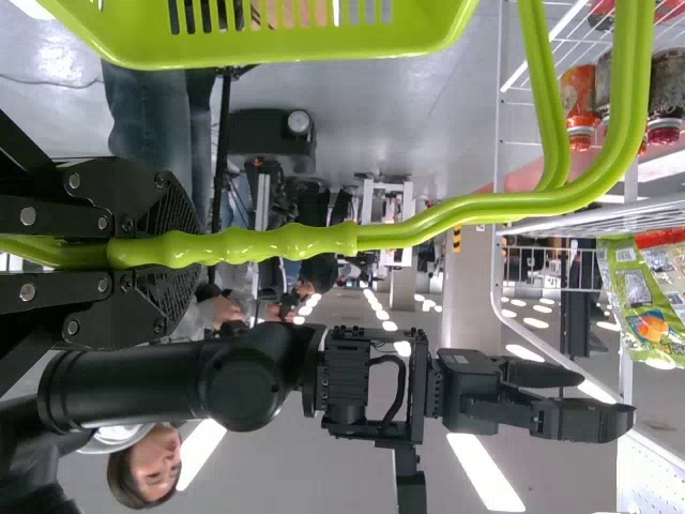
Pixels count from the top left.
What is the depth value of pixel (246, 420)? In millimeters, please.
346 mm
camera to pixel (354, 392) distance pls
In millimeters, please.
370 mm
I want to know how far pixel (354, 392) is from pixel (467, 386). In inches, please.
3.8 in
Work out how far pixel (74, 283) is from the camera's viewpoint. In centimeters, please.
14.2 cm
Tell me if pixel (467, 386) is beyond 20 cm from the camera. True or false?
true
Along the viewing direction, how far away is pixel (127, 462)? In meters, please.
1.103 m
